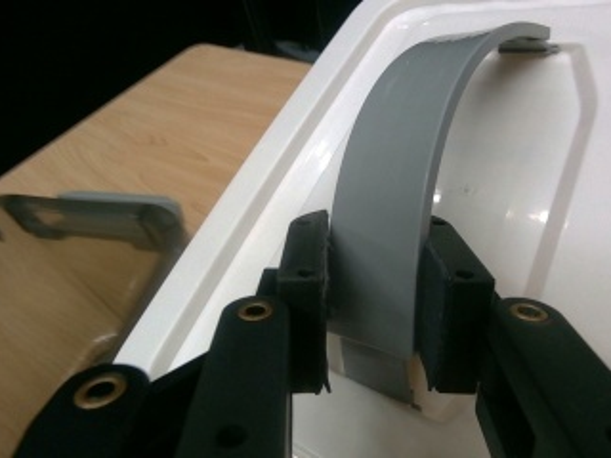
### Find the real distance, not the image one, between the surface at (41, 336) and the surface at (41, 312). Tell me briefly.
~3.0 centimeters

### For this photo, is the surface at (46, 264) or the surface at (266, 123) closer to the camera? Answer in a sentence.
The surface at (46, 264) is in front.

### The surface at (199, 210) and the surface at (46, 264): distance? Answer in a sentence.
I get 14.0 centimeters.

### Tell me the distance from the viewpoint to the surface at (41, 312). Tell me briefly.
About 31.9 centimeters from the camera.

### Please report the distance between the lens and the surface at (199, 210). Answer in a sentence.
I'd say 39.5 centimeters.

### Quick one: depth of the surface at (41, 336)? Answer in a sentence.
It's about 33.5 centimeters away.

